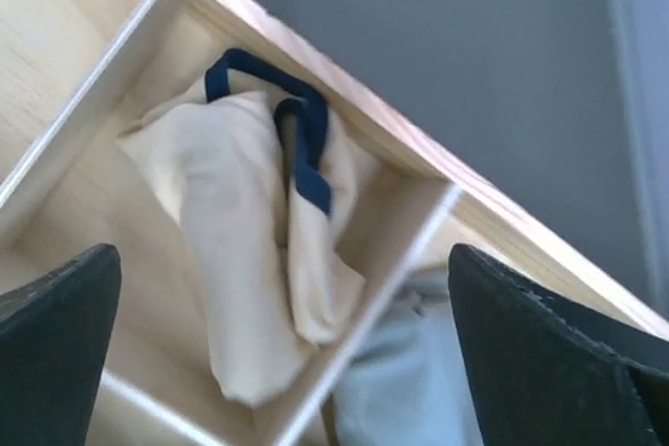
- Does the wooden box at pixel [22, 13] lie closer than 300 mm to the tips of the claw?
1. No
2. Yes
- 2.
